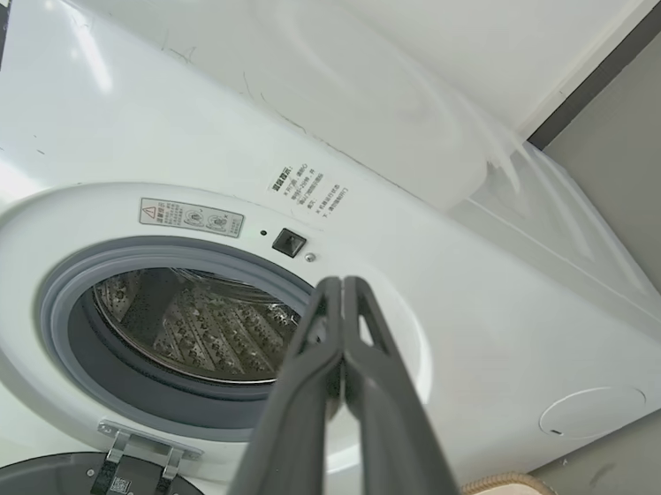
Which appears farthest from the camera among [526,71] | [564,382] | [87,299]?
[526,71]

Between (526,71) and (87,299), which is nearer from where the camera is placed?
(87,299)

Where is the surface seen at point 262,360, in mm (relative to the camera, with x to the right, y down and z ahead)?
(-125, 205, 785)

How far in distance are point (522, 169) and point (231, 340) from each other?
575mm

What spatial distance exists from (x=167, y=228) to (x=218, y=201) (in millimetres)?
56

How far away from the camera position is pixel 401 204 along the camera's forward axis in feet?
1.04

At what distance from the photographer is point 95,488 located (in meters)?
0.54

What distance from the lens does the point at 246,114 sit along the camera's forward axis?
283mm

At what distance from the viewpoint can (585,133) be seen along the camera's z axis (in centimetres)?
84.0

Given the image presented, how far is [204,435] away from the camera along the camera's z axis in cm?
58.6

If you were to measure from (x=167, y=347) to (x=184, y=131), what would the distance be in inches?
19.15

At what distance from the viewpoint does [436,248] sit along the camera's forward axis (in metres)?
0.34

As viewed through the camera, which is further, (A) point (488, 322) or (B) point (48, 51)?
(A) point (488, 322)

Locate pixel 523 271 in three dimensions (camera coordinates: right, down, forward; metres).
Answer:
(0.158, 0.019, 0.354)

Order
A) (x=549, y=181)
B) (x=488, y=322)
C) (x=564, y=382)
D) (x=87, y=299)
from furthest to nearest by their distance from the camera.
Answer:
(x=549, y=181)
(x=87, y=299)
(x=564, y=382)
(x=488, y=322)

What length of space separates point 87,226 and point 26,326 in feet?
0.59

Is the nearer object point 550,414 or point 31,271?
point 31,271

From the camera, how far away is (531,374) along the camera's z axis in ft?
1.43

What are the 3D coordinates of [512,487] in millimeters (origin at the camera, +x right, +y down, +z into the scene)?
(199, 262, 456)

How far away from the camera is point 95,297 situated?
539 mm

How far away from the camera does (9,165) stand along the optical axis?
31.7 cm

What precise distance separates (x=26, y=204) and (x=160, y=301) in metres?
0.45

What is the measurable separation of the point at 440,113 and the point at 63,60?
0.43m
